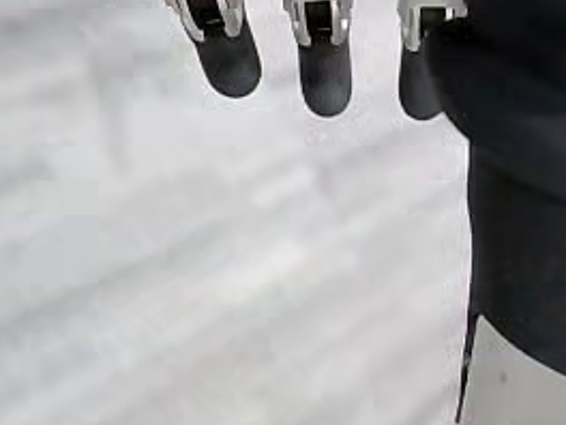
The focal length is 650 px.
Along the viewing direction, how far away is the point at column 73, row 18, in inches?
25.3 inches
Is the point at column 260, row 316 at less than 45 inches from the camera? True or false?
true
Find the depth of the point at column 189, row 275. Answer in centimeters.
64.8 centimeters
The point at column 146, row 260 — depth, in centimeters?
63.5 centimeters
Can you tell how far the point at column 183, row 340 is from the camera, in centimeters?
63.2 centimeters
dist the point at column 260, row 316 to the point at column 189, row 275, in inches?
3.3 inches
